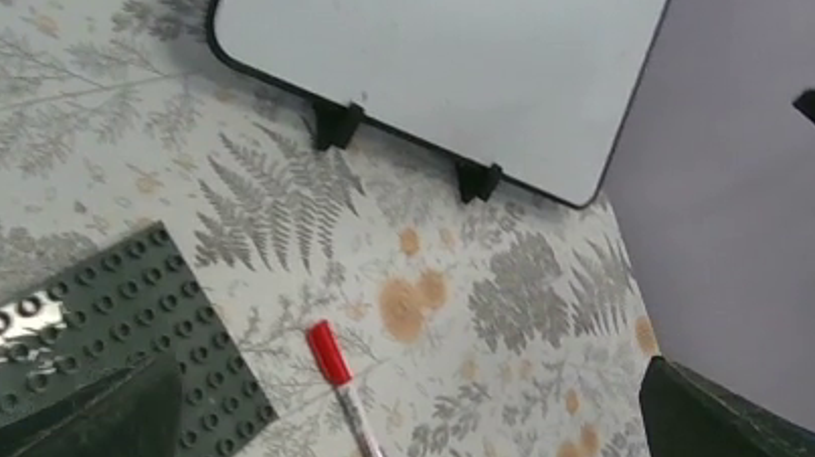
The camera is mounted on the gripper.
Query: The gripper must shift which way to line up with the dark studded plate at (126, 306), left or right?
Result: left
Query: What side-to-side motion aligns the claw with the marker at (324, 346)? In cm, please. Just the number. Positive means right.
Result: -5.8
Query: Exercise: find the lateral displacement from the fingertips to the floral cloth at (27, 100). In cm, please. Just the number. Positive means right.
Result: -19.7
